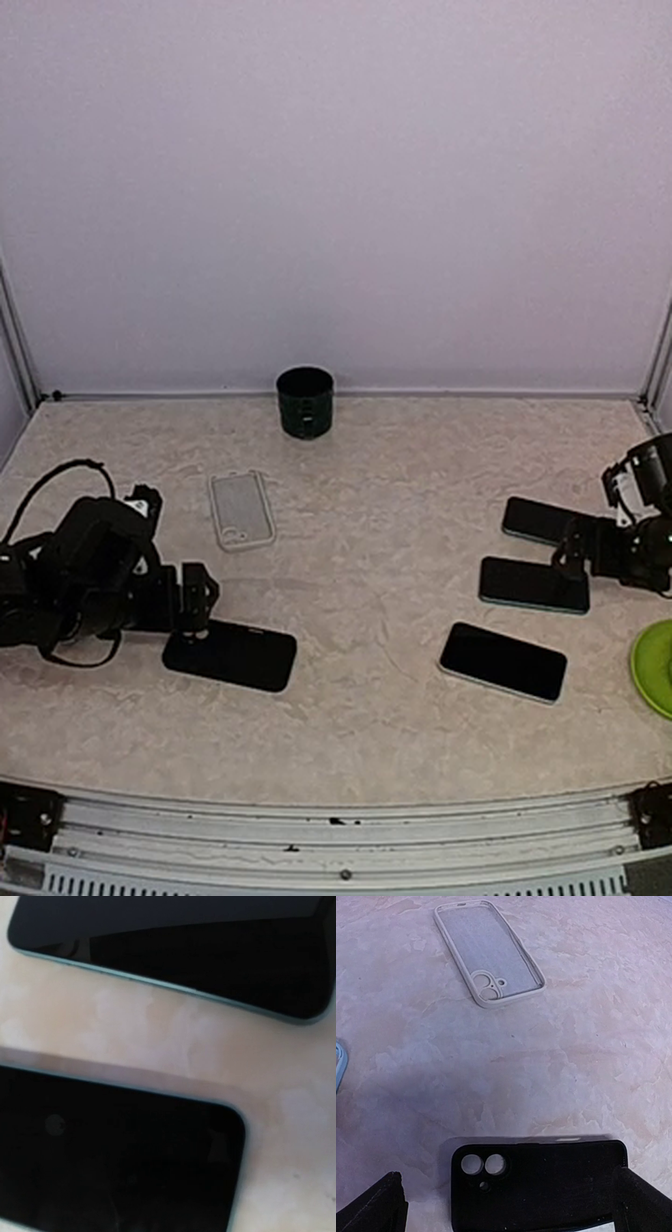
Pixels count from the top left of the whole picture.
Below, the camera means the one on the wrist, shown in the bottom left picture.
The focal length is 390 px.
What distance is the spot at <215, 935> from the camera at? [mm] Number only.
153
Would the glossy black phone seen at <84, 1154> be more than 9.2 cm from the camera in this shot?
Yes.
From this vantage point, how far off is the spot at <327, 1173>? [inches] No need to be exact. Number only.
6
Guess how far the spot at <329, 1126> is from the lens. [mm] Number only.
146
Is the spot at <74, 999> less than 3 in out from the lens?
No.
